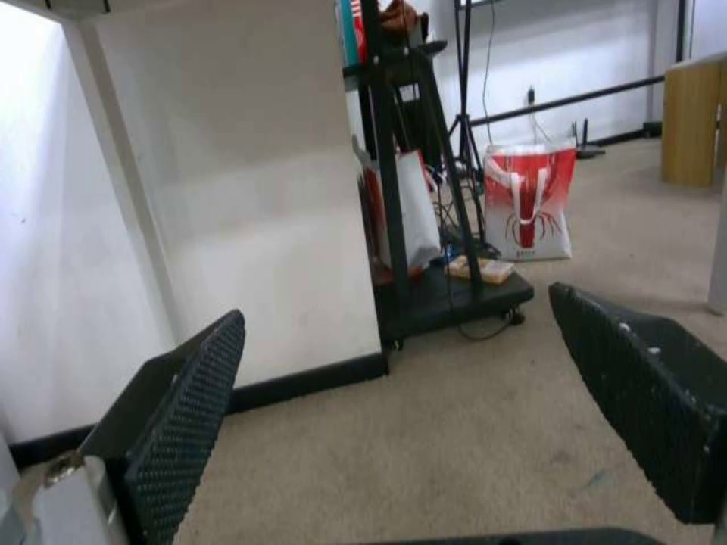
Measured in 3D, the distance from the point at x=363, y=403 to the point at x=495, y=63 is 102.1 inches.
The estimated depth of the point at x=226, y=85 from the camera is 29.1 inches.
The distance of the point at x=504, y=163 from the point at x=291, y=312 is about 33.8 inches.
